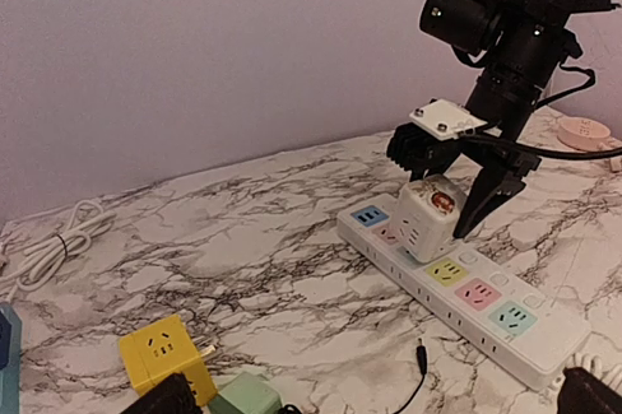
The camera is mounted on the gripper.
If this photo is mirrored horizontally, which side of the power strip will the yellow cube socket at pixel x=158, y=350 be on, right or left? -> Right
Viewed from the camera, which direction does the power strip move if it trades places with the yellow cube socket: right or left? -> Left
